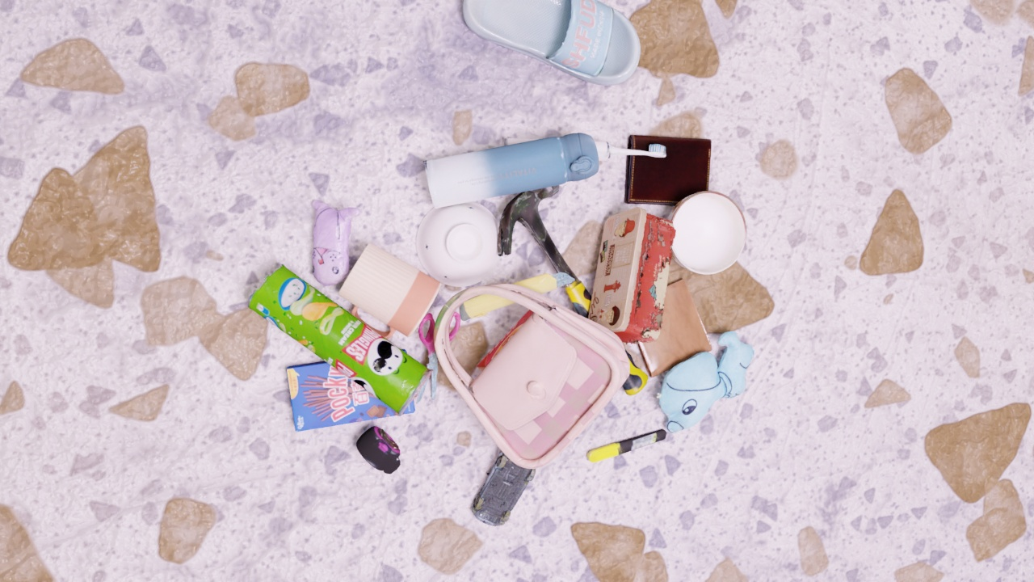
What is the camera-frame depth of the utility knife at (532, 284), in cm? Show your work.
Opposite edges: (460, 312), (567, 274)
Actual size parallel to the image plane ≈ 14.9 cm
Size in the image = sqrt((567 - 460)^2 + (312 - 274)^2) = 114 px
Focal length ≈ 740 px
Distance from the camera = focal length * actual size / size in the image = 740 * 14.9 / 114 = 96.7 cm
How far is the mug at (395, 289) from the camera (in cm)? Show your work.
Opposite edges: (351, 268), (427, 313)
Actual size parallel to the image plane ≈ 11.3 cm
Size in the image = sqrt((427 - 351)^2 + (313 - 268)^2) = 88 px
Distance from the camera = focal length * actual size / size in the image = 740 * 11.3 / 88 = 95.0 cm
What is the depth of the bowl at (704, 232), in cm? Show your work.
Opposite edges: (709, 190), (709, 274)
Actual size parallel to the image plane ≈ 11.8 cm
Size in the image = 274 - 190 = 84 px
Distance from the camera = focal length * actual size / size in the image = 740 * 11.8 / 84 = 104.0 cm
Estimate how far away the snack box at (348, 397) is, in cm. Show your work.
Opposite edges: (295, 430), (397, 413)
Actual size parallel to the image plane ≈ 13.6 cm
Size in the image = sqrt((397 - 295)^2 + (430 - 413)^2) = 103 px
Distance from the camera = focal length * actual size / size in the image = 740 * 13.6 / 103 = 97.7 cm
